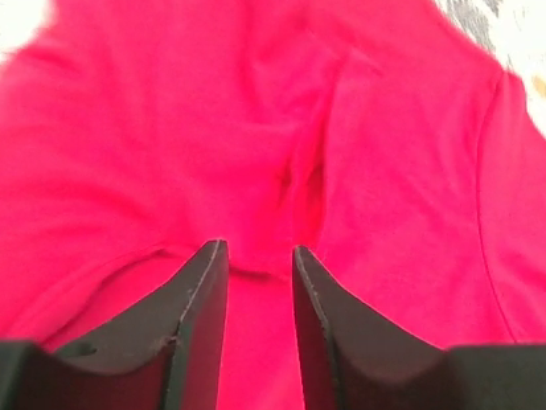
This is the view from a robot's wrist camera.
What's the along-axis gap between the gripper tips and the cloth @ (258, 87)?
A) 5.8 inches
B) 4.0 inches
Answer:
A) 5.8 inches
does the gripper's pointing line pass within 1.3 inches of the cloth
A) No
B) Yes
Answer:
A) No
